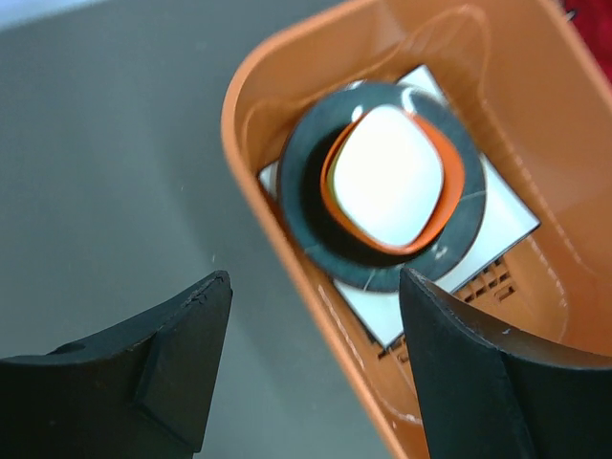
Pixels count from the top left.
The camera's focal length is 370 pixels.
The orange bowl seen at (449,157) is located 22.0 centimeters from the end effector's fingertips.
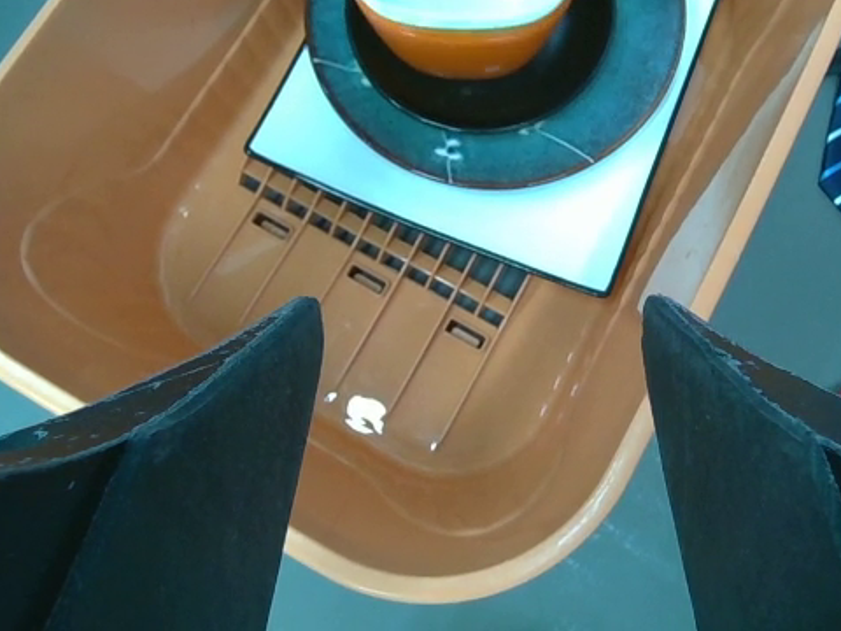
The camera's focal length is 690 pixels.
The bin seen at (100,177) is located 25.7 centimeters from the end effector's fingertips.
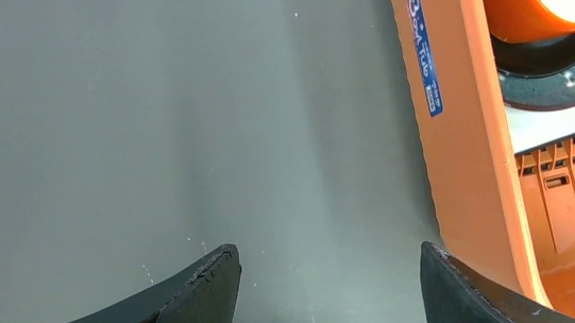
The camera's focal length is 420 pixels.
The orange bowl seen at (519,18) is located 23.1 centimeters from the end effector's fingertips.
